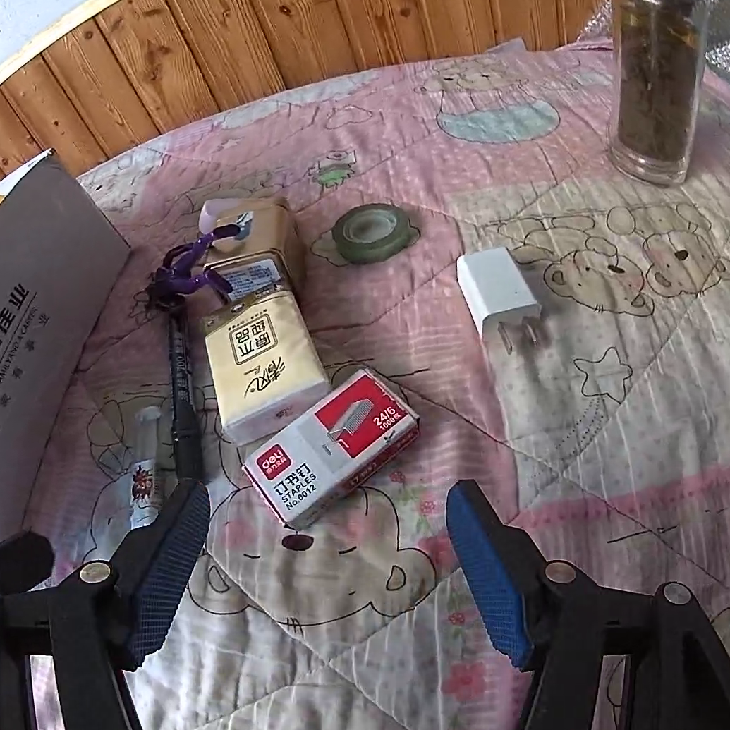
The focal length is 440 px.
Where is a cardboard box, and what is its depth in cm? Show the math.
Position in the image: (321, 455)
Edge pixels: (265, 501), (396, 396)
Apparent span = sqrt((396 - 265)**2 + (501 - 396)**2) = 168 px
Physical span ~ 7.1 cm
Depth = focal length * physical span / apparent span = 440 * 7.1 / 168 = 18.6 cm
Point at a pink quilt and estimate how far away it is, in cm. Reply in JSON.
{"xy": [693, 421], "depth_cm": 14.3}
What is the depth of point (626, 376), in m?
0.167
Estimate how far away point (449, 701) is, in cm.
12.2
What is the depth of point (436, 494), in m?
0.169
